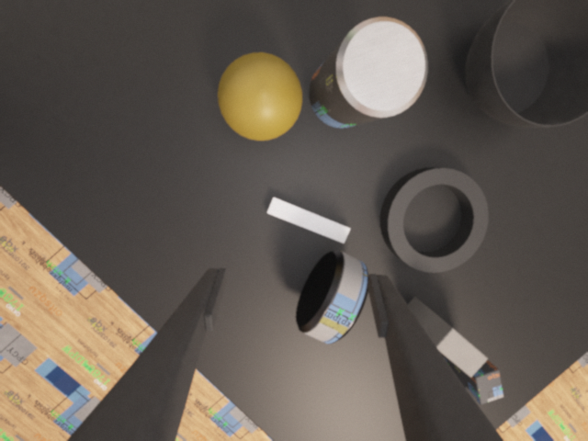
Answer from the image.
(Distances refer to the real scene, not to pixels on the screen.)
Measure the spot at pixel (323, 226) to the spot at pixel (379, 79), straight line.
0.167 m
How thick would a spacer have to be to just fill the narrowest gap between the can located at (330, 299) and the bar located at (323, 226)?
0.014 m
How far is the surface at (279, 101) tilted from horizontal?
26°
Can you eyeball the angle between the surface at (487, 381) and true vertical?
90°
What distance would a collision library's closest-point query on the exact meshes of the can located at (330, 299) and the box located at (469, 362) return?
0.080 m
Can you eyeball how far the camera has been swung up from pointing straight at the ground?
12°
